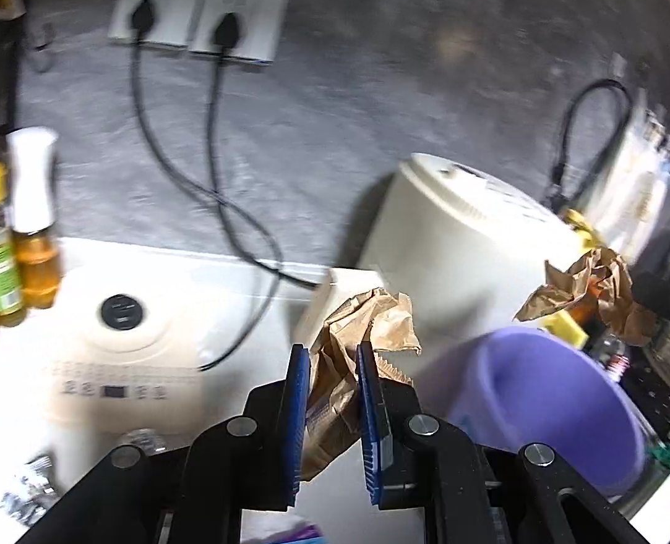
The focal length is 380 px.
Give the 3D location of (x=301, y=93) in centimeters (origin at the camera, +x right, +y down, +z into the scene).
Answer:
(-3.7, -20.2, 39.6)

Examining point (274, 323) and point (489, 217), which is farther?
point (274, 323)

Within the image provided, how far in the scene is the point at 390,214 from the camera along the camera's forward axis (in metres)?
0.405

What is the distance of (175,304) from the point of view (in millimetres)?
422

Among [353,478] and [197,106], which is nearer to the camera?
[353,478]

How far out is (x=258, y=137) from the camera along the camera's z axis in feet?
1.355

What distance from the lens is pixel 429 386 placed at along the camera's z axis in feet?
1.261

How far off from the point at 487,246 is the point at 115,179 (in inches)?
15.97

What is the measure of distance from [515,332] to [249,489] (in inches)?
12.92

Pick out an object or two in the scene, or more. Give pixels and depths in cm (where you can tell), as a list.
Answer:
- crumpled brown paper (358,334)
- flat white scale (125,345): 34.6 cm
- purple bin (546,407): 35.9 cm

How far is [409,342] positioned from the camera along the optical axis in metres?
0.155

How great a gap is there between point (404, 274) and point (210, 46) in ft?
1.013

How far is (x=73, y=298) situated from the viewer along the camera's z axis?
363 millimetres

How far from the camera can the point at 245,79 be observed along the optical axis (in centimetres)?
36.8

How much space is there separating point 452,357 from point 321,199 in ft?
0.843

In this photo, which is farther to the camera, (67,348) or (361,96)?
(361,96)

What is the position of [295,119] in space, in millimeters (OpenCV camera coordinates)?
(-45, -176, 412)

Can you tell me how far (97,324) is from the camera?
13.78 inches
